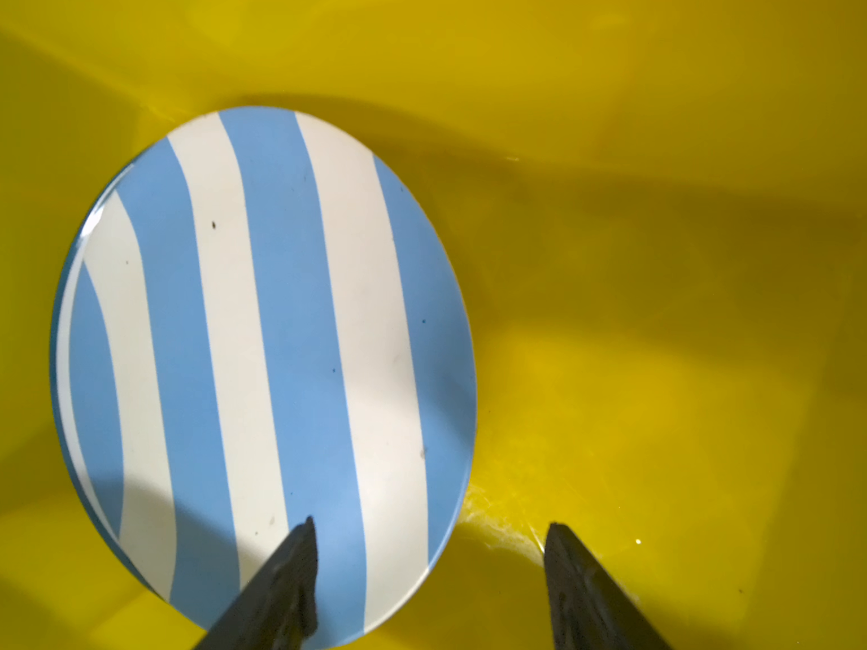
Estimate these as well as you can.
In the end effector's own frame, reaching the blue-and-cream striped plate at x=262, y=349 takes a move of 2.5 in left, 0.5 in up and 2.7 in forward.
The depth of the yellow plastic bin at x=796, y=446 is 5.4 in.
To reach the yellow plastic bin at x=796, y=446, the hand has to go right.
